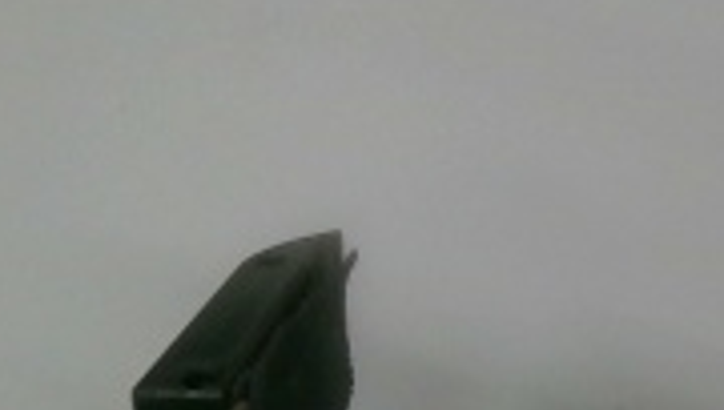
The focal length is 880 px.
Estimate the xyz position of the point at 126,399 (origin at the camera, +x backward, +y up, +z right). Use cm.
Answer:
(-16.1, -3.5, -4.1)

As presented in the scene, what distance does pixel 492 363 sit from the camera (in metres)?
0.158

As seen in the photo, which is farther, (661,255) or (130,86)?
(130,86)

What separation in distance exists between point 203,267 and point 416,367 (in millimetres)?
48

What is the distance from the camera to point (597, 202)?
18.1 centimetres

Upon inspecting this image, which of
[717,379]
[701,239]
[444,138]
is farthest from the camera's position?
[444,138]

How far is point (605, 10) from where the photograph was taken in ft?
0.733

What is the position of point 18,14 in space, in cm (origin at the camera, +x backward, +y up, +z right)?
(-23.8, 4.7, -8.4)

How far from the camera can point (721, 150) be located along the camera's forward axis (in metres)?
0.188

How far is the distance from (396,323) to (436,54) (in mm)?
79

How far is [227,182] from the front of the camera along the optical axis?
0.193 metres

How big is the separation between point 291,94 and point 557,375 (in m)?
0.094

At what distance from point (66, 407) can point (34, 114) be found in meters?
0.078

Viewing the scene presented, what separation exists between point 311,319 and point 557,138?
0.120 meters

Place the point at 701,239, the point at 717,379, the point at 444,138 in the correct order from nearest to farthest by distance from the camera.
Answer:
the point at 717,379, the point at 701,239, the point at 444,138

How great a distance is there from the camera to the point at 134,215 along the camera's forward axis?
0.620 ft

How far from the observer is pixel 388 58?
21.6 centimetres

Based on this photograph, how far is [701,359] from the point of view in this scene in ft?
0.505

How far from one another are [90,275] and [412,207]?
0.212 ft

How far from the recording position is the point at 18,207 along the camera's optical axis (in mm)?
194

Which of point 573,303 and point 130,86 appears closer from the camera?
point 573,303

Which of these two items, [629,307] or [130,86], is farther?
[130,86]

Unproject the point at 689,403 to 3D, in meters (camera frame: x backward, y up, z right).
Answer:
(-0.148, -0.036, 0.059)
